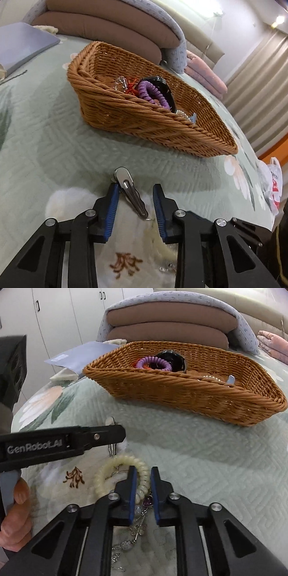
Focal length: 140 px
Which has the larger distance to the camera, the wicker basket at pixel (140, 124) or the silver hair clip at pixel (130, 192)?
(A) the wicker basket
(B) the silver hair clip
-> A
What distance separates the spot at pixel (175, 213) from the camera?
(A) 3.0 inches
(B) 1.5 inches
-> A
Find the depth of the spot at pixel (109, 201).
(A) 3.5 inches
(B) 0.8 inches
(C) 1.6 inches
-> A
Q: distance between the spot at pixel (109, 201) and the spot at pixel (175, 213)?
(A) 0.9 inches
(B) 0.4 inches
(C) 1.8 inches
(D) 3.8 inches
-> C
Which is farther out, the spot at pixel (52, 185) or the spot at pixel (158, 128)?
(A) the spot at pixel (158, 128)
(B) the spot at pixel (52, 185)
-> A
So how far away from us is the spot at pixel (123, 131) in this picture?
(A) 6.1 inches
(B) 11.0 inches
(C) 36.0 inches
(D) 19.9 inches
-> A
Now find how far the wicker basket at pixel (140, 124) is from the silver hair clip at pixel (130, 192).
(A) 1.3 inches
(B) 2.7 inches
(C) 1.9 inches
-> B
